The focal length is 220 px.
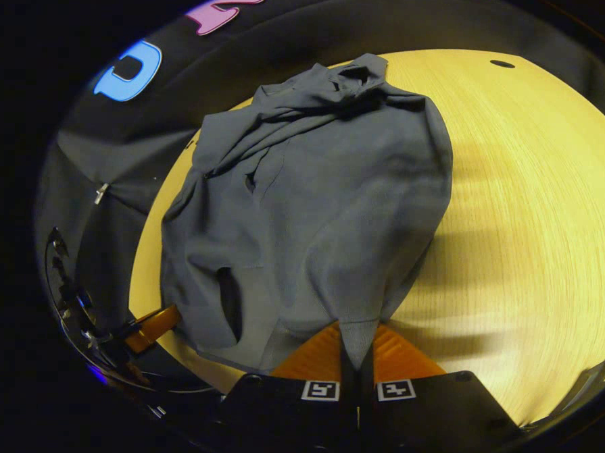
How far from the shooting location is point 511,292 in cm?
8.0

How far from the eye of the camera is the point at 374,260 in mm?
130

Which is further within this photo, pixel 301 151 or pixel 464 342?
pixel 301 151

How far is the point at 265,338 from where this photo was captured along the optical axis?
161 millimetres

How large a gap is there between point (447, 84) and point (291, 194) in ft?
0.932

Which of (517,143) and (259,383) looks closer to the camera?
(259,383)

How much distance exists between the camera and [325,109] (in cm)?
23.1

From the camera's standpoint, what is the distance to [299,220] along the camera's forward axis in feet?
0.624

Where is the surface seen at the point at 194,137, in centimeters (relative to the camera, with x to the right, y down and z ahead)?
(-46.4, -40.1, 73.8)

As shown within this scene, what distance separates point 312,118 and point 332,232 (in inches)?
7.58

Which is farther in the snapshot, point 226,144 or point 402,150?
point 226,144

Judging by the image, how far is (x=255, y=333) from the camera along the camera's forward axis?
0.552 feet

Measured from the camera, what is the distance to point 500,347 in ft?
0.224

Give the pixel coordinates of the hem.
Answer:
(199, 329)

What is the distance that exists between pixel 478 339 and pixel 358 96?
0.267 metres

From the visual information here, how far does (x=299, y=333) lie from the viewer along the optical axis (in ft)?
0.463

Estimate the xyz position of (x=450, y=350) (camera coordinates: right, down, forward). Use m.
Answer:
(0.085, 0.088, 0.089)

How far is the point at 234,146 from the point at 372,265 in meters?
0.282
